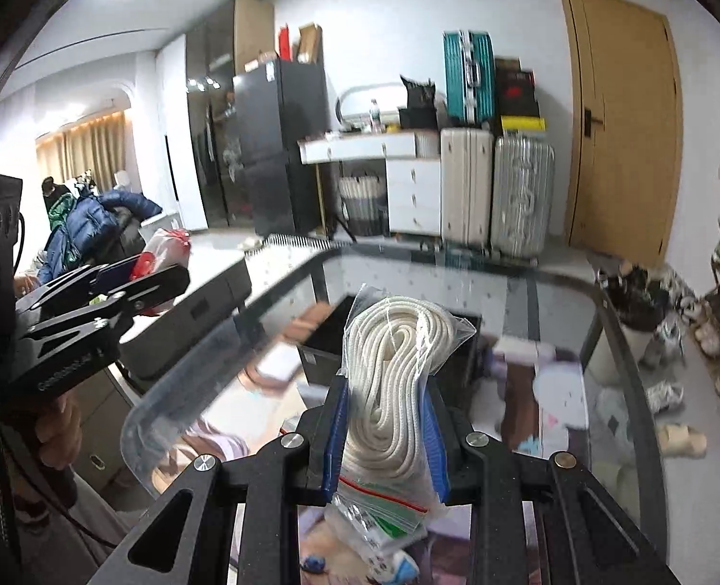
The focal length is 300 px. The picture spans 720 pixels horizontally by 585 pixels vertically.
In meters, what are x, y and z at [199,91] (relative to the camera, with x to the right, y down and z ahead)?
(-1.604, -1.986, 2.064)

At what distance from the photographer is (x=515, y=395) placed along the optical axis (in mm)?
293

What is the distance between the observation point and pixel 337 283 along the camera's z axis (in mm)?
643

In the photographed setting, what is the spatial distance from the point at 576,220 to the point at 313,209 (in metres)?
2.051

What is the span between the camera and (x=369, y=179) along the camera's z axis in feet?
6.199

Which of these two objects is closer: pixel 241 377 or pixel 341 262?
pixel 241 377

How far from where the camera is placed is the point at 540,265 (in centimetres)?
154.3

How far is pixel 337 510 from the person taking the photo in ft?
0.619

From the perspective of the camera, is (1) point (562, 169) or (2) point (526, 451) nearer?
(2) point (526, 451)

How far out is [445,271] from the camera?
638mm

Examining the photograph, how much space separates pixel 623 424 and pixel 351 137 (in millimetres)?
1936

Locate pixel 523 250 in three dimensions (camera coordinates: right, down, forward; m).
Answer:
(0.959, -0.261, 1.540)

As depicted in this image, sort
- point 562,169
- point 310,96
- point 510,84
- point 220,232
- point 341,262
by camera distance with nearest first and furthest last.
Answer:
point 341,262, point 510,84, point 562,169, point 310,96, point 220,232

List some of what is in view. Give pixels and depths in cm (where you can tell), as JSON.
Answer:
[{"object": "glass table", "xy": [614, 363]}, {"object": "green-labelled packet", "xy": [383, 531], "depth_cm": 16.5}]

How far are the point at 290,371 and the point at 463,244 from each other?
1.609 meters

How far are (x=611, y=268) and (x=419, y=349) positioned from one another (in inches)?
85.81

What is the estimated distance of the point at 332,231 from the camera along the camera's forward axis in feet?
7.584

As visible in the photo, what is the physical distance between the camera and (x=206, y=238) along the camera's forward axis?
2755mm
